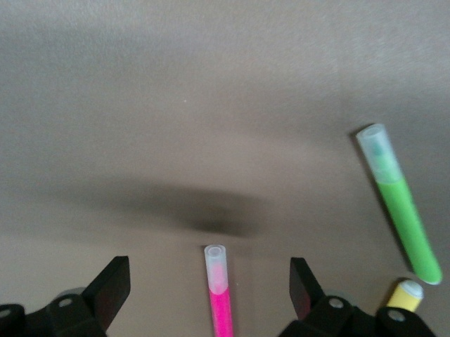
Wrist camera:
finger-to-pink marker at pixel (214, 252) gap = 4 cm
